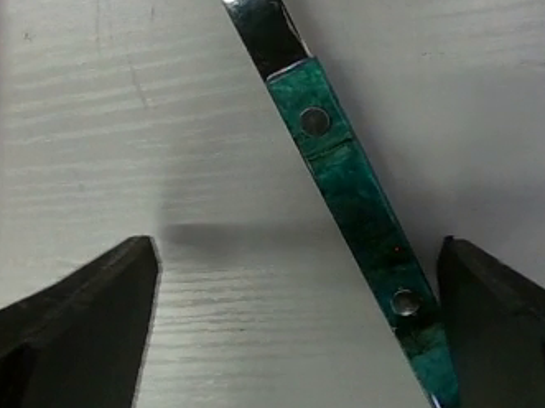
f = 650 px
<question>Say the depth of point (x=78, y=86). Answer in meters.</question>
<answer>Approx. 0.148 meters</answer>
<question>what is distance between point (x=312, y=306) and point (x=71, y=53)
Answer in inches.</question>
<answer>Approx. 3.2 inches</answer>
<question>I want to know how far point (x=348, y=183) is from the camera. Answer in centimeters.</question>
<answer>Approx. 14.0 centimeters</answer>
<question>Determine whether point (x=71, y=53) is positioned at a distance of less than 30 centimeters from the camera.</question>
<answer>Yes</answer>
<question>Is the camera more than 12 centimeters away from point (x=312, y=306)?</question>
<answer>Yes</answer>
